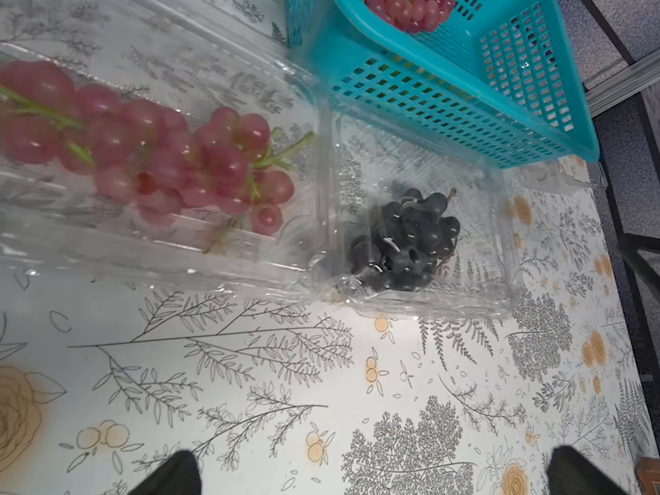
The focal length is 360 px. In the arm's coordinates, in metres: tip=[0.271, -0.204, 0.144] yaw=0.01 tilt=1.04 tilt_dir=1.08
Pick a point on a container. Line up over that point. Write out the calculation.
Container: pixel (80, 10)
Spot straight below the gripper: (213, 440)
Error right in the image ≈ -0.105 m
Error up in the image ≈ 0.208 m
Image right, in the arm's axes = (cos(yaw), sin(yaw)) = (cos(0.01), sin(0.01)) = (1.000, 0.010)
Image up, in the arm's axes = (-sin(yaw), cos(yaw)) = (-0.010, 1.000)
Move = error right × image right + error up × image up = -0.105 × (1.000, 0.010) + 0.208 × (-0.010, 1.000) = (-0.107, 0.207) m
Target = tip + move = (0.271, -0.204) + (-0.107, 0.207) = (0.164, 0.003) m
Length of the move = √((-0.107)² + 0.207²) = 0.233 m
Already lined up (within 0.02 m)? 0.233 ≥ 0.02, so no
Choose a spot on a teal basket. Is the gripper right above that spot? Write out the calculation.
Teal basket: pixel (447, 70)
Spot straight below the gripper: (213, 440)
Error right in the image ≈ 0.077 m
Error up in the image ≈ 0.199 m
Image right, in the arm's axes = (cos(yaw), sin(yaw)) = (cos(0.01), sin(0.01)) = (1.000, 0.010)
Image up, in the arm's axes = (-sin(yaw), cos(yaw)) = (-0.010, 1.000)
Move = error right × image right + error up × image up = 0.077 × (1.000, 0.010) + 0.199 × (-0.010, 1.000) = (0.075, 0.200) m
Target = tip + move = (0.271, -0.204) + (0.075, 0.200) = (0.346, -0.004) m
Length of the move = √(0.075² + 0.200²) = 0.214 m
Lined up (within 0.02 m)? 0.214 ≥ 0.02, so no
